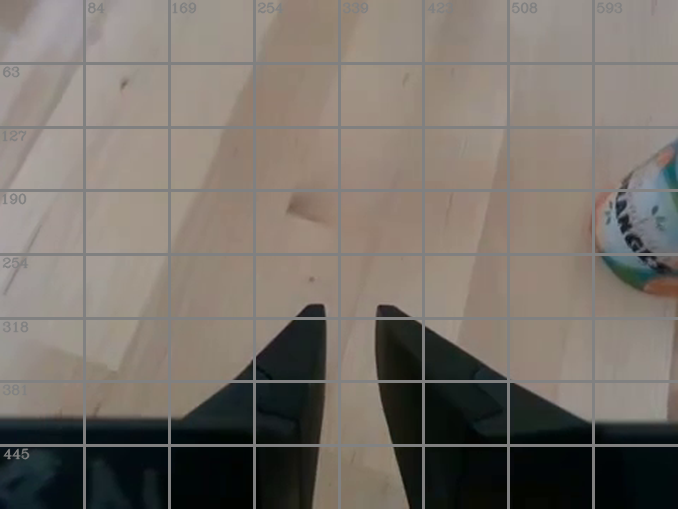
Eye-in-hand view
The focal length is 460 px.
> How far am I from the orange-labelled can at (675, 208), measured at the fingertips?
Estimated at 14.8 cm.
